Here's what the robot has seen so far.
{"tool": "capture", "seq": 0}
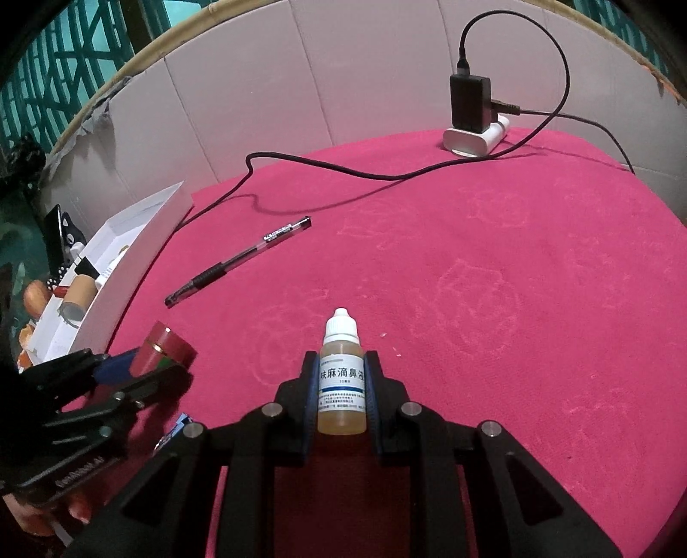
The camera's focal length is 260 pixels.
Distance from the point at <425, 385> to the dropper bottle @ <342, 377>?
The distance is about 42 mm.
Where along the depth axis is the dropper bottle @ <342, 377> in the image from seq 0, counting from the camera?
Approximately 104 mm.
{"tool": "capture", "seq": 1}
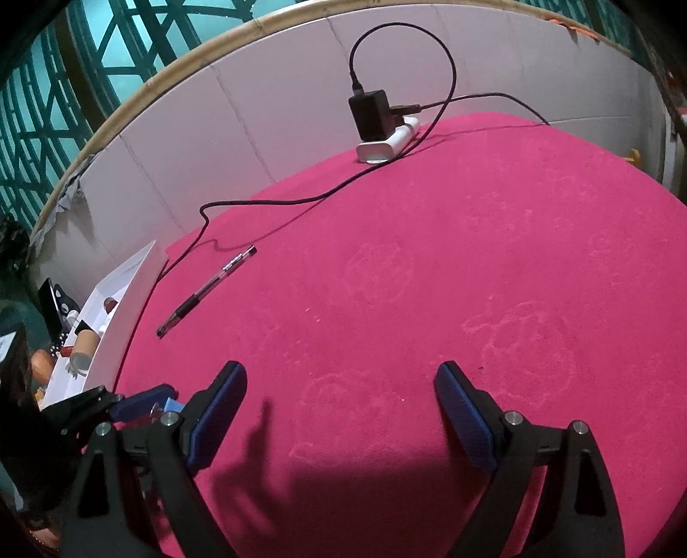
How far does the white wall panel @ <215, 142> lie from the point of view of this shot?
Somewhere near 344 mm.
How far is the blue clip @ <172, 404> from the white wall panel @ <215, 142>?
It comes to 383 mm.
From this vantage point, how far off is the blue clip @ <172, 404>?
Close to 158 mm.
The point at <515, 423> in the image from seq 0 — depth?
Somewhere near 89 mm.
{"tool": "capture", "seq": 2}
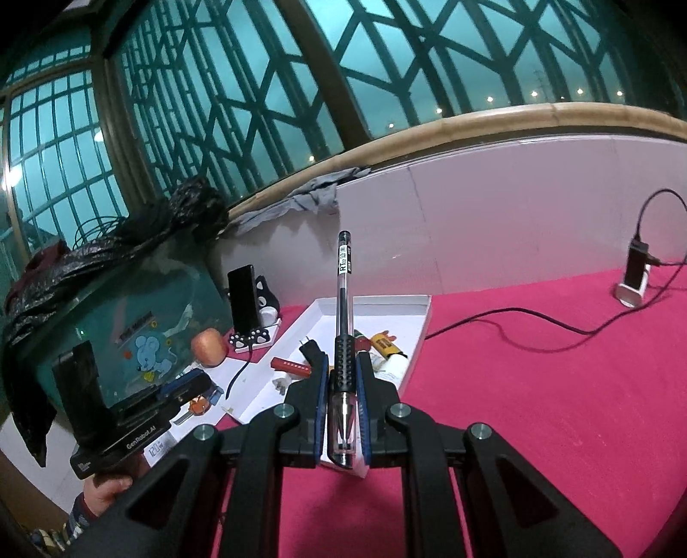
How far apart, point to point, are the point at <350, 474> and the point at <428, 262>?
Roughly 371 mm in a straight line.
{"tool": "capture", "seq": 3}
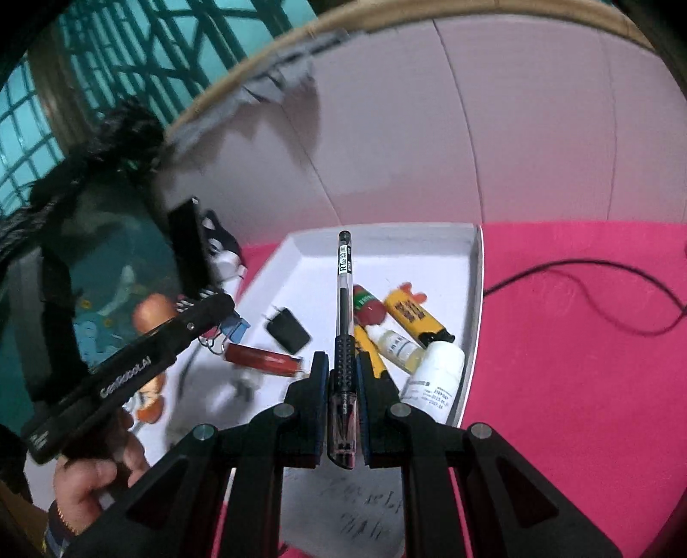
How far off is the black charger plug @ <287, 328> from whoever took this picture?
Around 247 mm.
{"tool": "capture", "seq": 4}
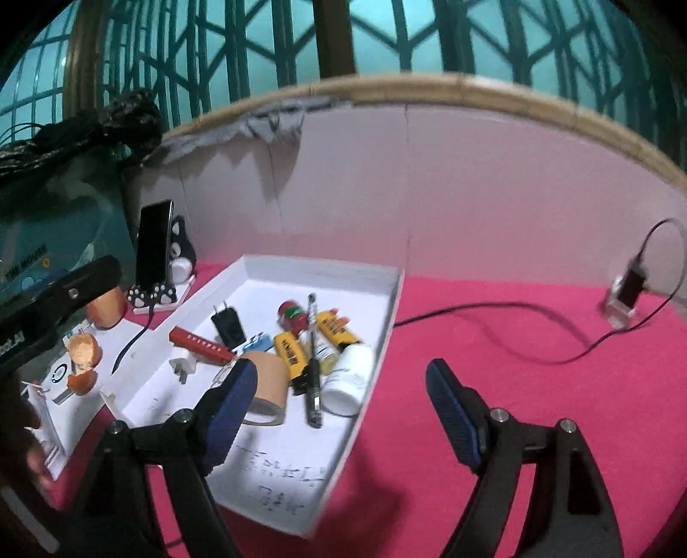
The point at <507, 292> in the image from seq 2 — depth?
Around 408 mm.
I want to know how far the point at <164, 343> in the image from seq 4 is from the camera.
270 mm or so.
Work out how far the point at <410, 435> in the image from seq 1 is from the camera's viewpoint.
The depth is 108 mm.
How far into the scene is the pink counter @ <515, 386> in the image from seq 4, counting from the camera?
Estimated at 212 mm.
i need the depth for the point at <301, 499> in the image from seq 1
It's about 100 mm away.
